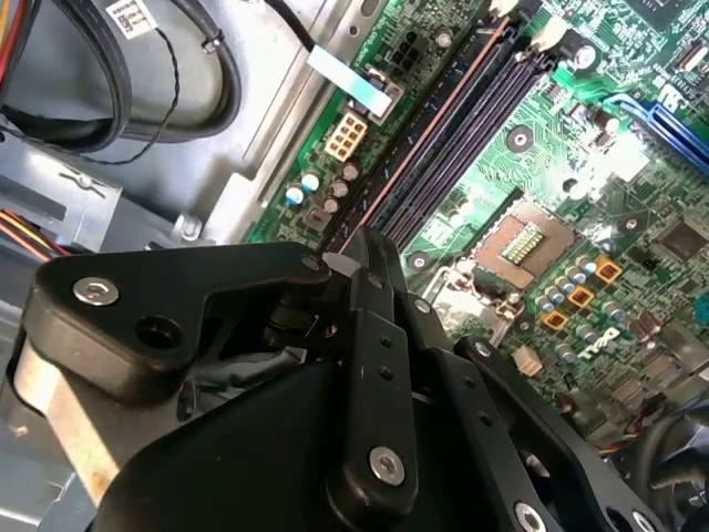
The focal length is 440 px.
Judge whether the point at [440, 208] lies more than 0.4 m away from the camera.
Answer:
nope
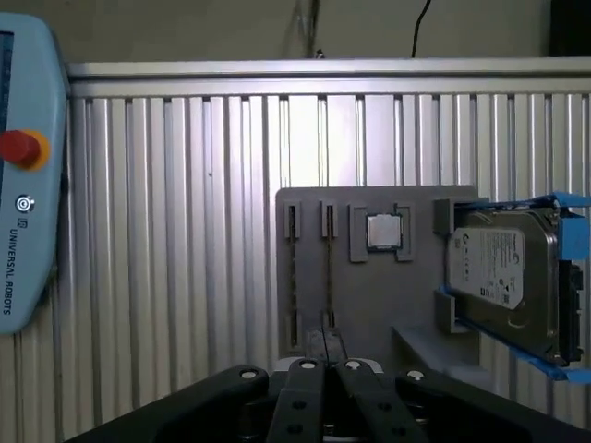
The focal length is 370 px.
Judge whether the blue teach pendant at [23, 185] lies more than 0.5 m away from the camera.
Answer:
nope
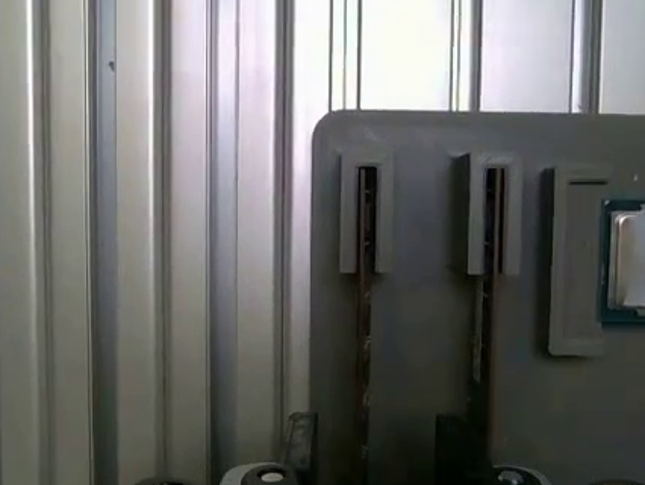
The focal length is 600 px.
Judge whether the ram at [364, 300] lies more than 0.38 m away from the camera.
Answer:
nope
